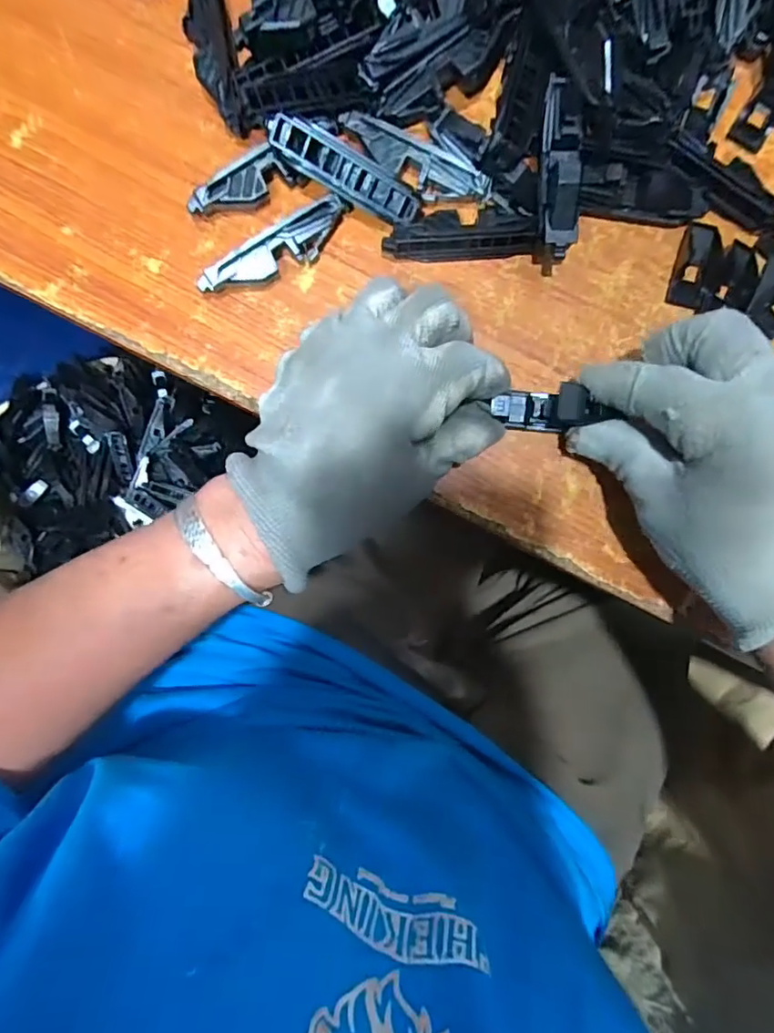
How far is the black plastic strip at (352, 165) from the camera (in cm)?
26.3
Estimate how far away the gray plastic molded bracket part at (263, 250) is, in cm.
26.9
